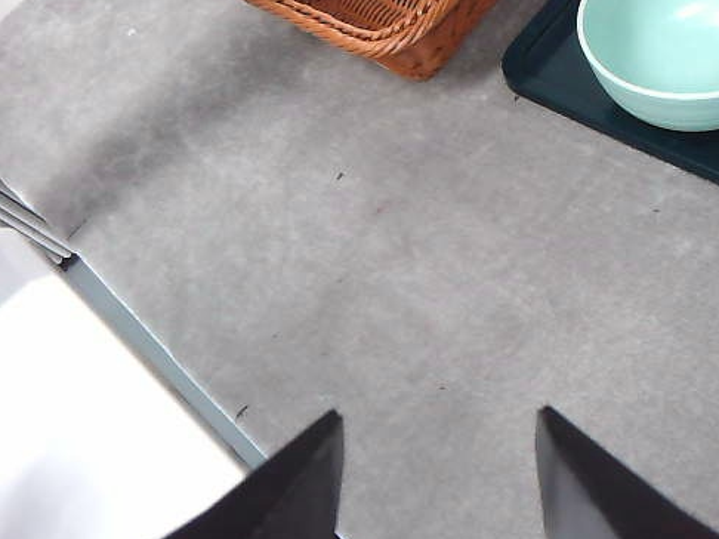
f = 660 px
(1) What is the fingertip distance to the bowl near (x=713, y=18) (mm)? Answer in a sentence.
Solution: The gap between the jaw tips and the bowl near (x=713, y=18) is about 341 mm.
